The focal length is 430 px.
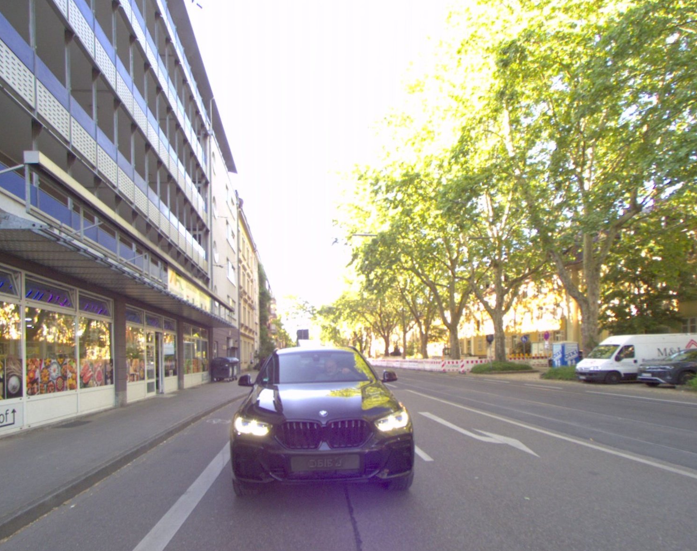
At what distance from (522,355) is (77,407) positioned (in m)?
39.7

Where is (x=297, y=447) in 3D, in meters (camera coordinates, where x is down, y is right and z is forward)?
(1.71, -0.52, 4.03)

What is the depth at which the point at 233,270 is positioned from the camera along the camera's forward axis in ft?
111

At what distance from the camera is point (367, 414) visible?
4.23 meters

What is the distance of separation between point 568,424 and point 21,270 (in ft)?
37.3

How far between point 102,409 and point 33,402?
9.70 ft

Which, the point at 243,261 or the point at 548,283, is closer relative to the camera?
the point at 243,261

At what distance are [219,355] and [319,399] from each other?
75.6ft

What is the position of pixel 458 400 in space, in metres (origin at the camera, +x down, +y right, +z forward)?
(4.29, 3.69, 14.39)

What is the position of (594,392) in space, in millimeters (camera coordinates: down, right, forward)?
(4675, 9566, 17019)

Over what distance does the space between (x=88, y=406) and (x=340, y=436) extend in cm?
847

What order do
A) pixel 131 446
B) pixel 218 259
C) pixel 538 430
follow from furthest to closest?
pixel 218 259
pixel 538 430
pixel 131 446

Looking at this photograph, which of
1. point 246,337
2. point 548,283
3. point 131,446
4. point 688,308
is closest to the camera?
point 131,446

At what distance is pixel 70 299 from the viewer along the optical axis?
9.50 meters

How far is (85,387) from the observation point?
9.52 m

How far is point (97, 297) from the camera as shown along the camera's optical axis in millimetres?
10285

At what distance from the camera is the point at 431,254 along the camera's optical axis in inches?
1436

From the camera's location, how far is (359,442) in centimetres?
392

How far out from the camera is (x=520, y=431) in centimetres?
865

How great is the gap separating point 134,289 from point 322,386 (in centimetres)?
590

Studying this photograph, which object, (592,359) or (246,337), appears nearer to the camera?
(592,359)

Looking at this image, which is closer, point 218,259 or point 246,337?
point 218,259

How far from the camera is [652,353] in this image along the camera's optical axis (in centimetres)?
2086
